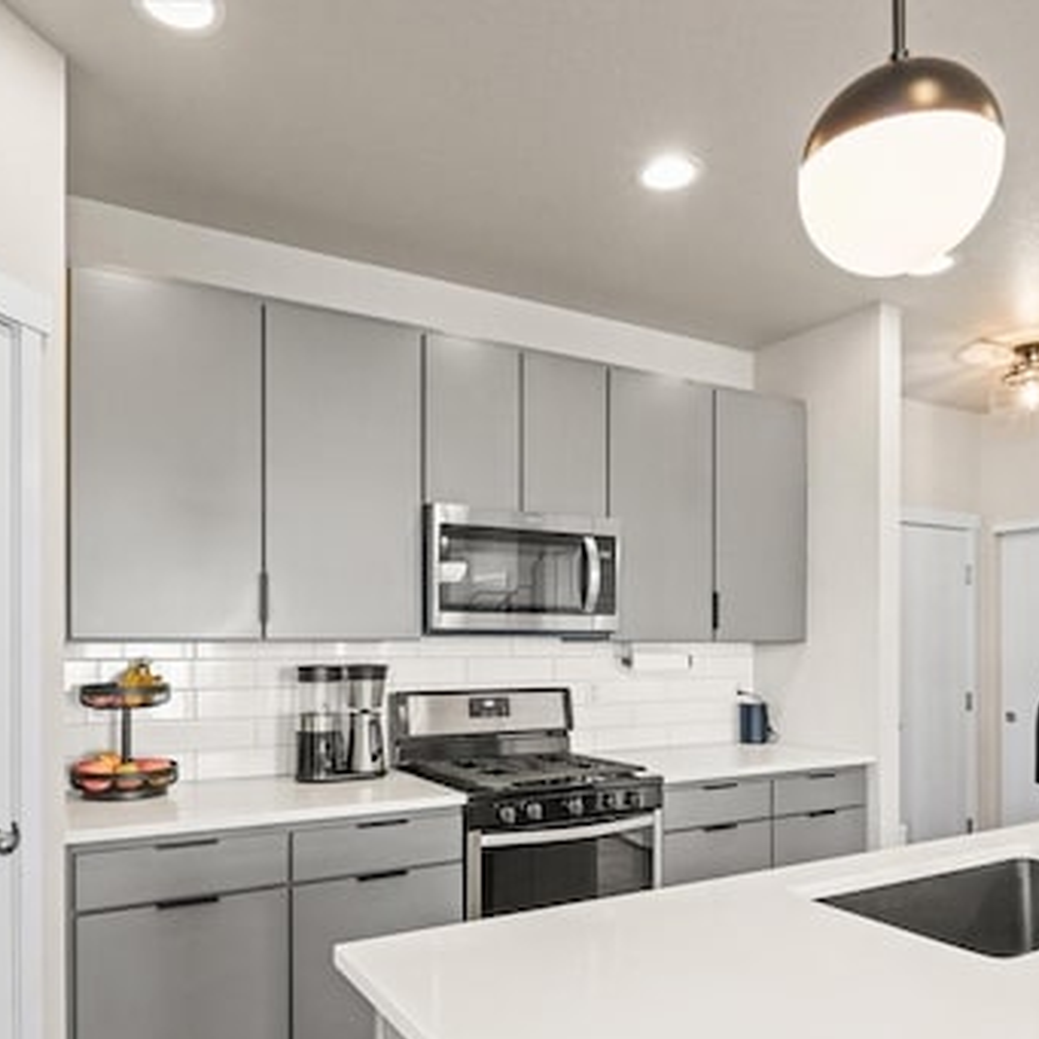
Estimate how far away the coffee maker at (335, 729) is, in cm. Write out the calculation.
Edge pixels: (340, 664), (340, 780)
Physical size ≈ 38.1 cm
Size in pixels = 780 - 664 = 116 px
Focal length ≈ 910 px
Depth = focal length · physical size / size in pixels = 910 · 38.1 / 116 = 298.9 cm
